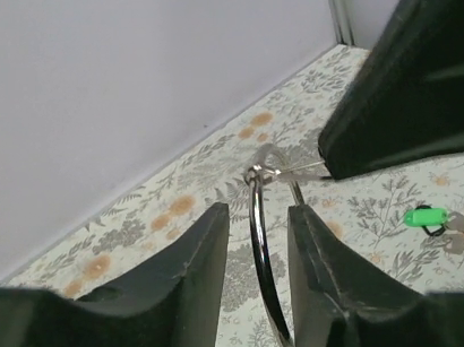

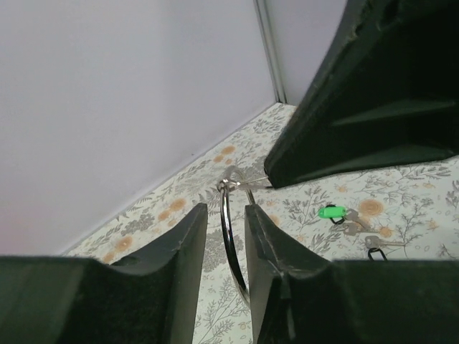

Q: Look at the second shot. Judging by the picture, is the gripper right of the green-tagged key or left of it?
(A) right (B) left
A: B
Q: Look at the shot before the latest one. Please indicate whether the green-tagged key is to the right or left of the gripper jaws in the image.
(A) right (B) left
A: A
